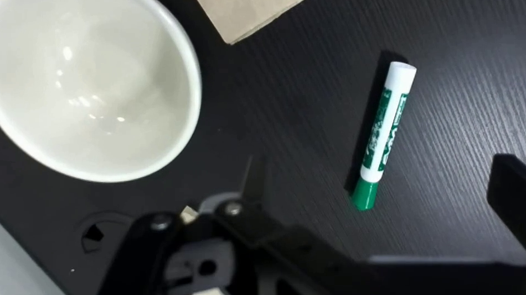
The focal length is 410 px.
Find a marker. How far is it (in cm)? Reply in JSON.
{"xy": [386, 130], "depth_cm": 29.0}
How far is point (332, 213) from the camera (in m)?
0.338
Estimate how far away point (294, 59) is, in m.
0.288
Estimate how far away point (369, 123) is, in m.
0.306
